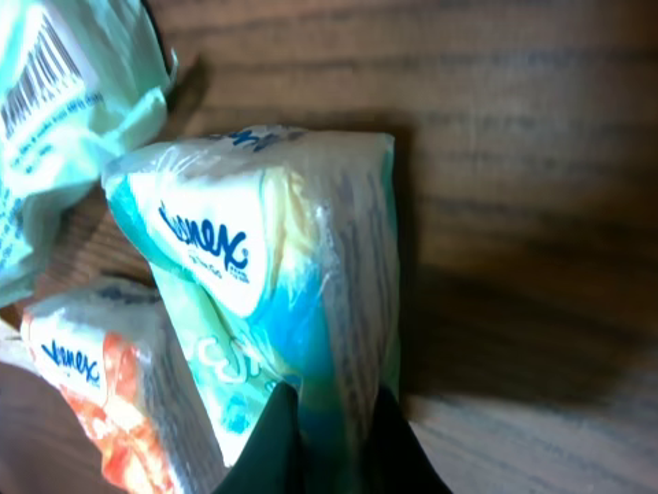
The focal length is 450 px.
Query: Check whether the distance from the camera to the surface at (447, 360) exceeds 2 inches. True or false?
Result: True
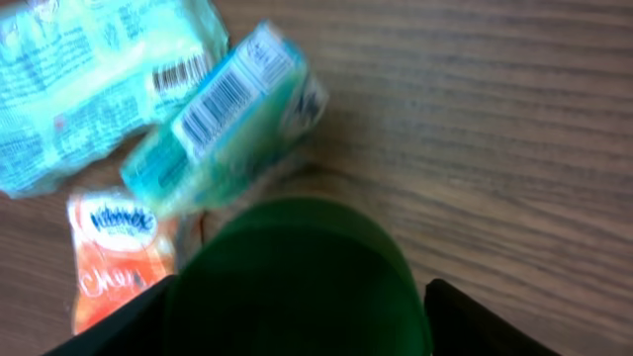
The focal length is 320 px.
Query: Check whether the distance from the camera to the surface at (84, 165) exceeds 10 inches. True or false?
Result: False
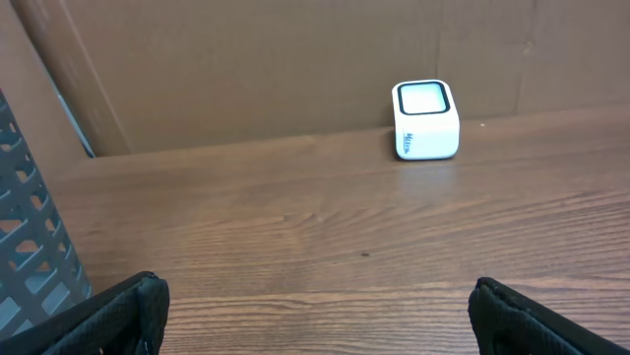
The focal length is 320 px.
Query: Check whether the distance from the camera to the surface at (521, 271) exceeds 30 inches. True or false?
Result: False
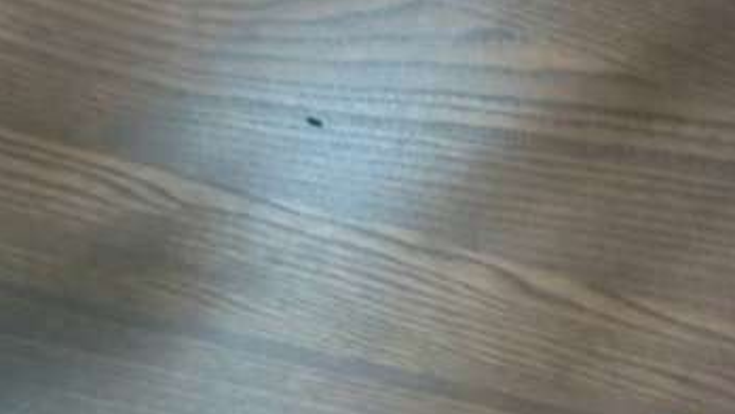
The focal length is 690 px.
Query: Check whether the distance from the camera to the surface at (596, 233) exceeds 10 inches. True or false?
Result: True
